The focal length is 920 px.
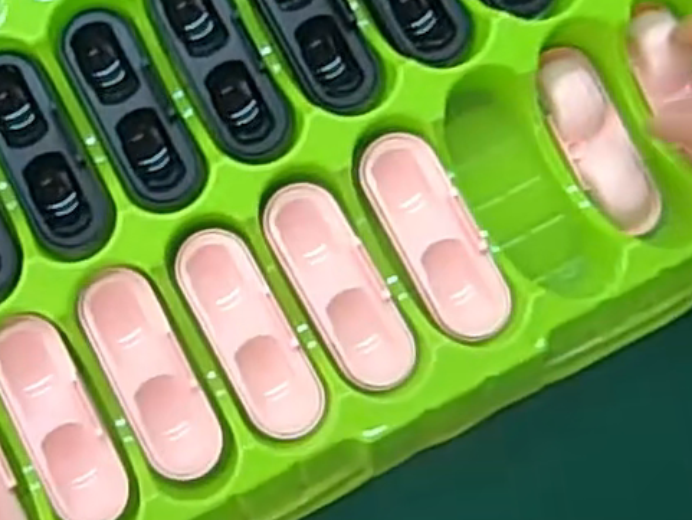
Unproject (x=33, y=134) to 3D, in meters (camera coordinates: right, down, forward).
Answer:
(-0.095, -0.038, 0.270)

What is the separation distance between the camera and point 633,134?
12.18 inches

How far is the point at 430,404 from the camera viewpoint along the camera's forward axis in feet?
0.90

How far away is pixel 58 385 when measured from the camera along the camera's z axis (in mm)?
268

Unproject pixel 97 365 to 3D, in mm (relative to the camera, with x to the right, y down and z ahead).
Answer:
(-74, 32, 269)

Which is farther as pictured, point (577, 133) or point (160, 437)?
point (577, 133)

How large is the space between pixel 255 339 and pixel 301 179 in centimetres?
5.0

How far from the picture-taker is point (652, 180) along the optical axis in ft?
1.02

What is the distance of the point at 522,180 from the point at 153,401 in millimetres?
135

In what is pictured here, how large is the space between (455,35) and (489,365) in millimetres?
99

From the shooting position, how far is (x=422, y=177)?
0.950 feet

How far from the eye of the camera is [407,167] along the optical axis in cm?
28.9

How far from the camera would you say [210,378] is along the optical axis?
0.907ft

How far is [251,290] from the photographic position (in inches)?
10.88

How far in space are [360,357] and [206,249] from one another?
0.06m

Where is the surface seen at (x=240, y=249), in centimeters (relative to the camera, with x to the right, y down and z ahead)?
(-3.2, -0.3, 27.6)

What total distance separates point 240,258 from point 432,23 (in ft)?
0.31

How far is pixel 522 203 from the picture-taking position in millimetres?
307

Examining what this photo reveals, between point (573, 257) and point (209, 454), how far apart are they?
128mm
